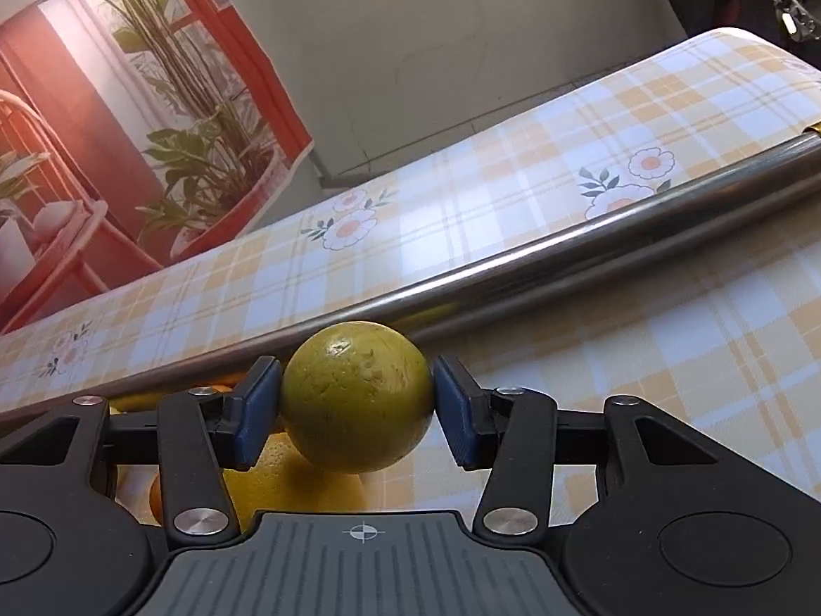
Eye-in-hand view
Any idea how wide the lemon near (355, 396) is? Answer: 38 millimeters
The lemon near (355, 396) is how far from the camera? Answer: 120 millimeters
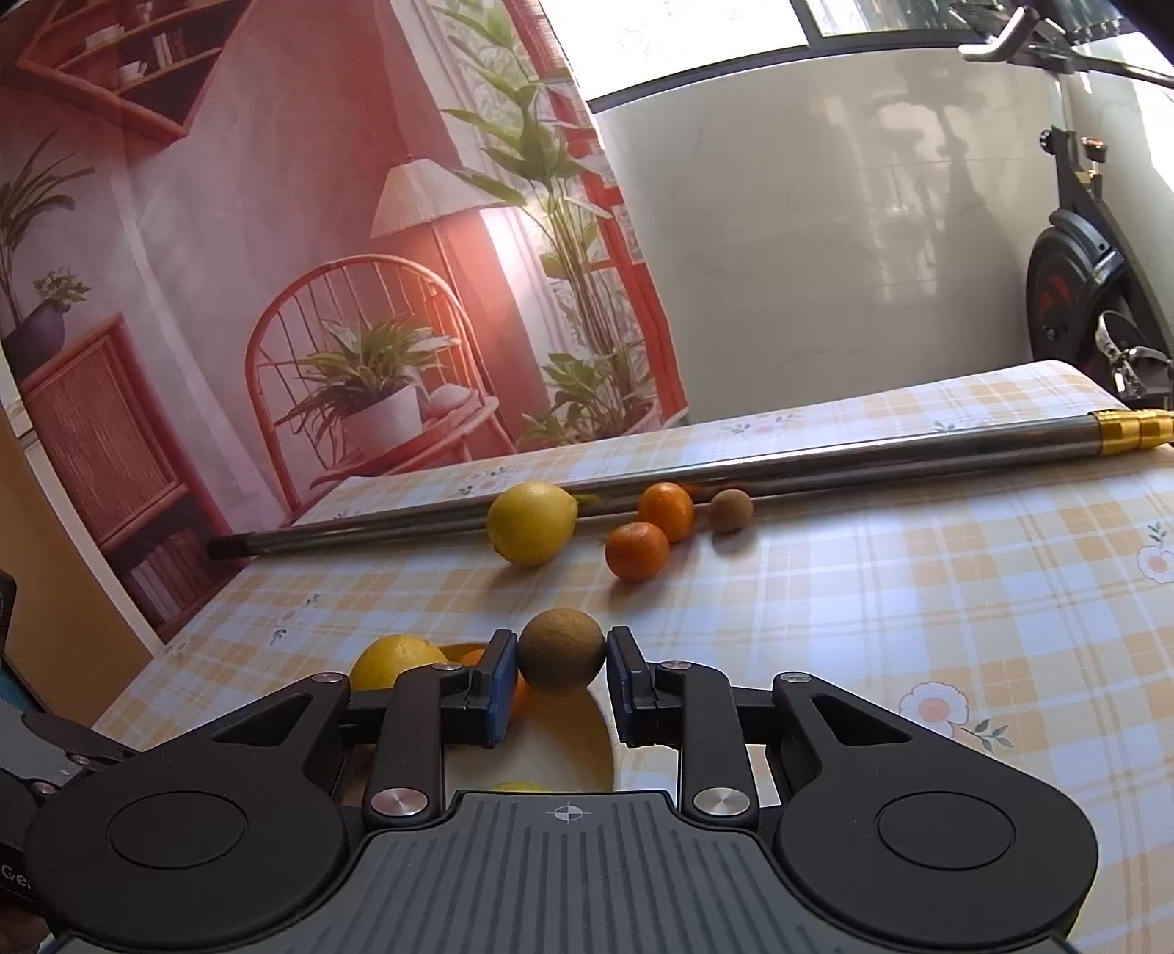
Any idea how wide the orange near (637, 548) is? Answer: 38 millimeters
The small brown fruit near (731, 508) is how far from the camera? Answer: 328 millimeters
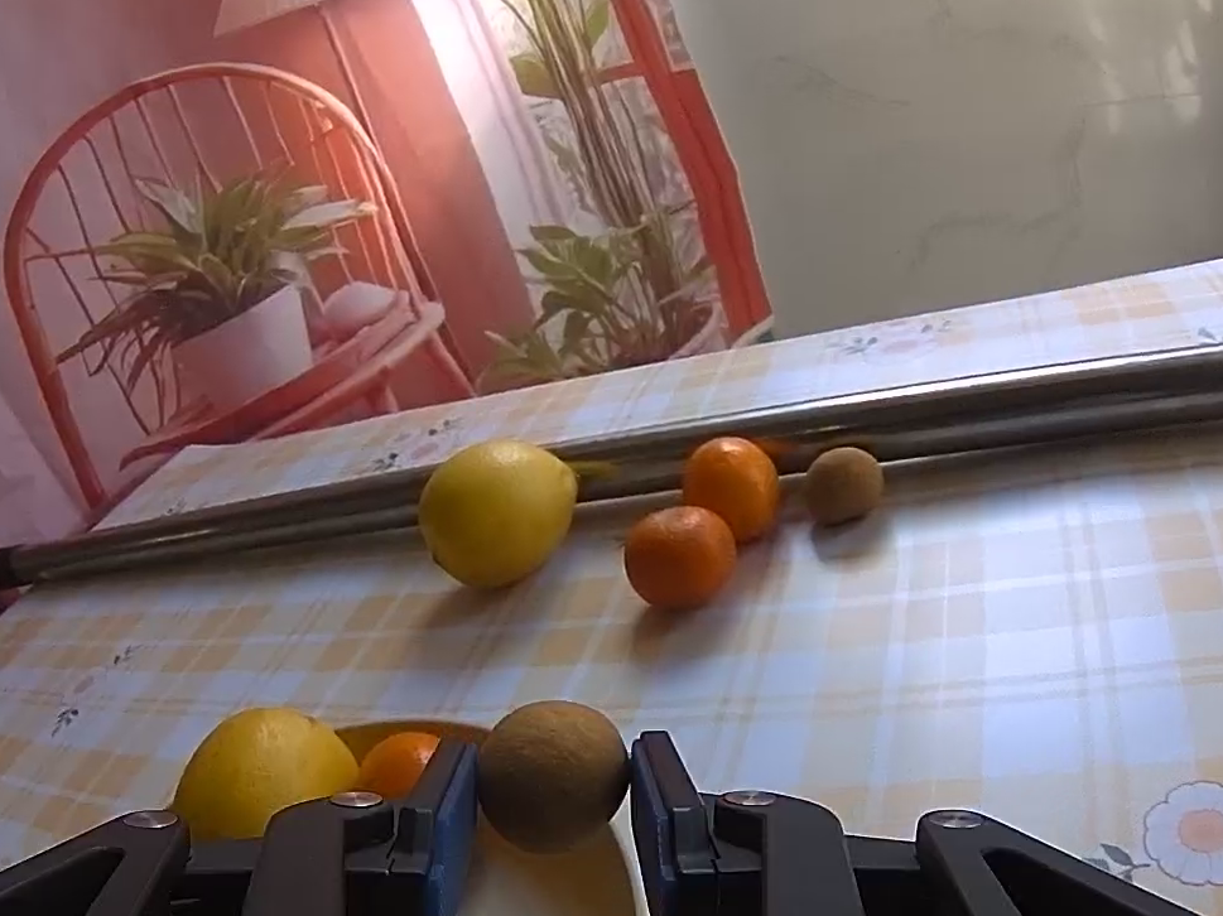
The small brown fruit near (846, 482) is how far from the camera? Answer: 321 millimeters
